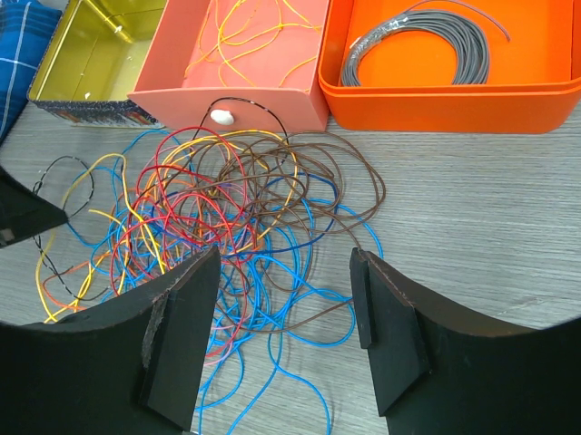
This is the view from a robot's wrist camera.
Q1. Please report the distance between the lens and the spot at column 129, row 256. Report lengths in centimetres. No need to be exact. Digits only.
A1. 36

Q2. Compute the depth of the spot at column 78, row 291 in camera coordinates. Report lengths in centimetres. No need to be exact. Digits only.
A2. 37

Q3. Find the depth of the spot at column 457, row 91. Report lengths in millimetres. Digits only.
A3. 240

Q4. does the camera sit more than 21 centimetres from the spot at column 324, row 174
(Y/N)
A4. Y

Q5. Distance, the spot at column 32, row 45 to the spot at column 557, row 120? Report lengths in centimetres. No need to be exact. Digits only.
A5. 62

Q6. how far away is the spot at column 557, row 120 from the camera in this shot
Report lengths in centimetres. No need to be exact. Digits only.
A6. 25

